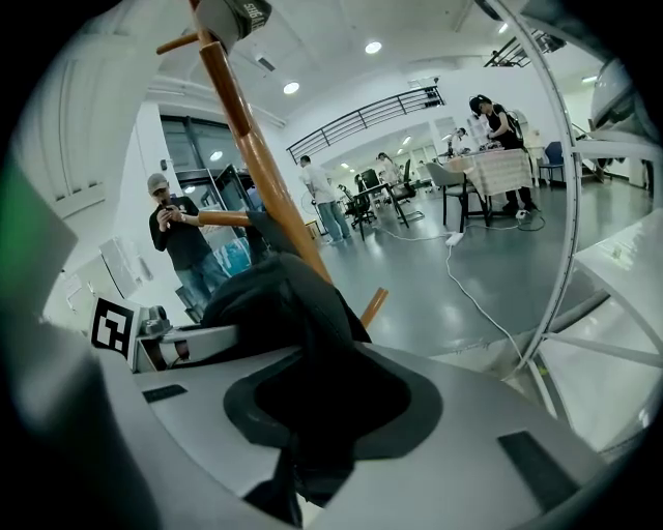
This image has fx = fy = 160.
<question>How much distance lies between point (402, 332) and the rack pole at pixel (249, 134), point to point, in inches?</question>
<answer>Approximately 38.7 inches</answer>
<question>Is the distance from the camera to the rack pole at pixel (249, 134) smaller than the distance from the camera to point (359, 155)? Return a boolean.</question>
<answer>True</answer>
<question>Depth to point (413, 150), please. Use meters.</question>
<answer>Approximately 4.317 meters</answer>
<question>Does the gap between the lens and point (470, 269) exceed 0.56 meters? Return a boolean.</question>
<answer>True</answer>
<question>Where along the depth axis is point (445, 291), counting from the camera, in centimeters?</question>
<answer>Approximately 88.7 centimeters</answer>
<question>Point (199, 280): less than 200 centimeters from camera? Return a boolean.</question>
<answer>True</answer>
